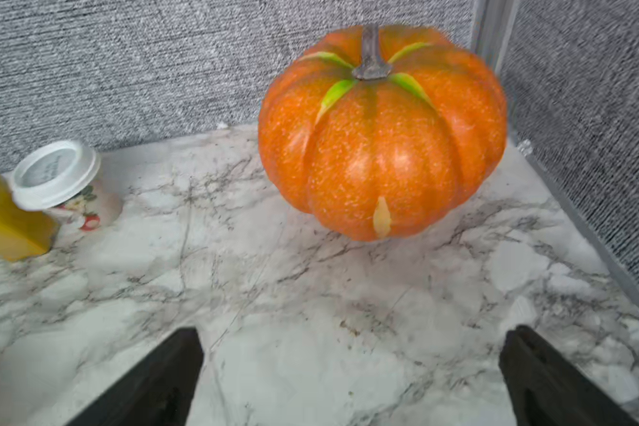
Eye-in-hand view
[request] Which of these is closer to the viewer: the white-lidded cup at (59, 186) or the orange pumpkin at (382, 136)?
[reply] That's the orange pumpkin.
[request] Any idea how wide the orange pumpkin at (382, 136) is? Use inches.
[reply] roughly 7.7in
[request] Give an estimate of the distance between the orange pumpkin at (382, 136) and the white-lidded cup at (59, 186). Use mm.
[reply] approx 301mm
